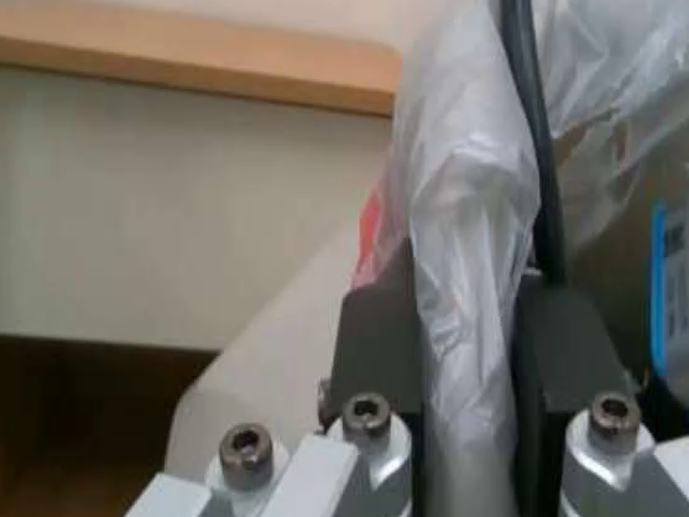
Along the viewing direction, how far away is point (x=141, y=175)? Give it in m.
0.432 metres

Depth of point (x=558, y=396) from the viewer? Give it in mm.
95 millimetres

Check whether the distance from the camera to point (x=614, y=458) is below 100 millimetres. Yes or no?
Yes

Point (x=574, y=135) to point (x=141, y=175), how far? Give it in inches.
14.2 inches

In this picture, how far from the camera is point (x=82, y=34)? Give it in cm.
45.1 centimetres

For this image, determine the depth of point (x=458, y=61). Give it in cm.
12.1 centimetres

